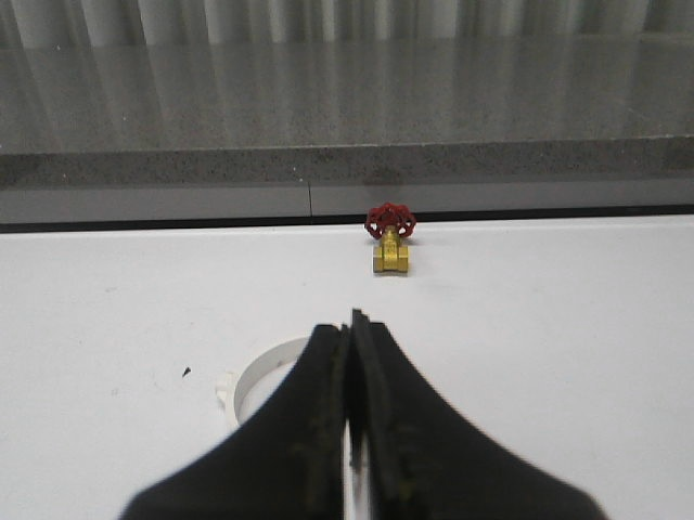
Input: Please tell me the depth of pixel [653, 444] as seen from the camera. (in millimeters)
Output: Pixel [653, 444] sits about 336 mm away.
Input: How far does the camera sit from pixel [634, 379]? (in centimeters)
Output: It's 38.5 cm away.
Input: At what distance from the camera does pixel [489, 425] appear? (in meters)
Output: Somewhere near 0.355 m.
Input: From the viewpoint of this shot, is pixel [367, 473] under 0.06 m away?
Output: no
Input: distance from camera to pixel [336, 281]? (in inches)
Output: About 20.0 in from the camera.
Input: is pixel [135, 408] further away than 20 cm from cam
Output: yes
